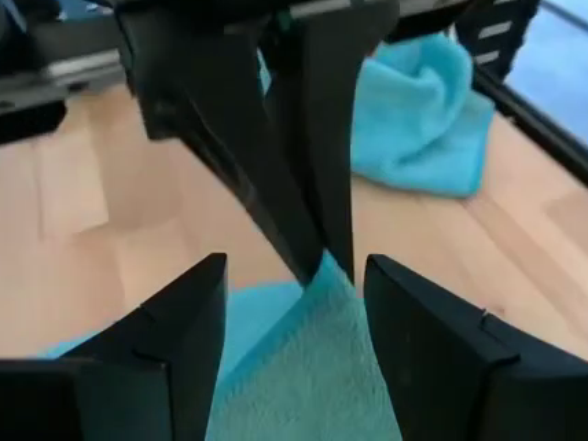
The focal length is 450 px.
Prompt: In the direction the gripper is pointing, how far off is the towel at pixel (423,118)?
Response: 9.3 inches

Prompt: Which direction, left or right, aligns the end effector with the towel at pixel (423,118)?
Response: Right

